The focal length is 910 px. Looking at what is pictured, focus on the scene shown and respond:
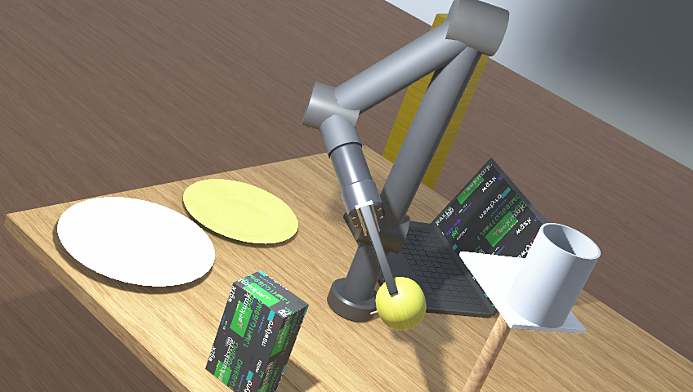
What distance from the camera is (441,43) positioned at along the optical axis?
4.193 ft

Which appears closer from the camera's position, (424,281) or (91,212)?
(91,212)

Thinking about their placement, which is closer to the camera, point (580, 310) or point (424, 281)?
point (424, 281)

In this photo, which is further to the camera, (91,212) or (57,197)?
(57,197)

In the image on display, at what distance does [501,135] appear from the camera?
483.6 cm

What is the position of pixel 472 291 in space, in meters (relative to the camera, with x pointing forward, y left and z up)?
(1.772, -0.246, -0.186)

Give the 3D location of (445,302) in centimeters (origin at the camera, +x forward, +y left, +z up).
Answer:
(170.1, -18.6, -20.0)

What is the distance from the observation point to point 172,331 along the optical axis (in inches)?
54.49

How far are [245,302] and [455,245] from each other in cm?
72.3

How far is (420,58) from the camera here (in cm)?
128.9

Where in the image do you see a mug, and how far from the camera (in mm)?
(552, 275), 1090 mm

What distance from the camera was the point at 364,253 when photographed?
153.0 centimetres

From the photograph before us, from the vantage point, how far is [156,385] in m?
2.300

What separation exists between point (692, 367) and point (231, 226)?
958 mm

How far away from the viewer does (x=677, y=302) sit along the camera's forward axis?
3735 millimetres

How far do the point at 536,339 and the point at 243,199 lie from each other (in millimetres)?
629

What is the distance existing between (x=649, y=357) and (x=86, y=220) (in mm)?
1107

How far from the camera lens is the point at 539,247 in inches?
43.28
